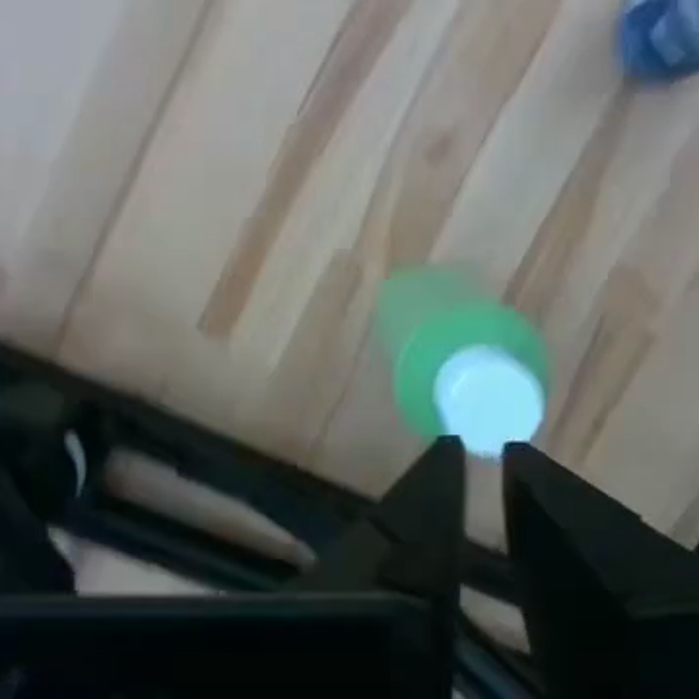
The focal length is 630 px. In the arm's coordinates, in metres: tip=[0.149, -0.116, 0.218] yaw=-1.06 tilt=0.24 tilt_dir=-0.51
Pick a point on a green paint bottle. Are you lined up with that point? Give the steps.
Green paint bottle: at (466, 348)
Spot straight below the gripper: (359, 298)
Offset right in the picture ≈ 0.017 m
Offset up in the picture ≈ 0.003 m
Picture right, in the arm's axes = (cos(yaw), sin(yaw)) = (cos(-1.06), sin(-1.06)) = (0.489, -0.872)
Picture up, in the arm's axes = (-sin(yaw), cos(yaw)) = (0.872, 0.489)
Move = offset right · picture right + offset up · picture up = 0.017 · (0.489, -0.872) + 0.003 · (0.872, 0.489) = (0.011, -0.013) m
Target = tip + move = (0.149, -0.116) + (0.011, -0.013) = (0.160, -0.129) m
Length of the move = √(0.011² + (-0.013)²) = 0.017 m
Lined up (within 0.02 m)? 0.017 < 0.02, so yes
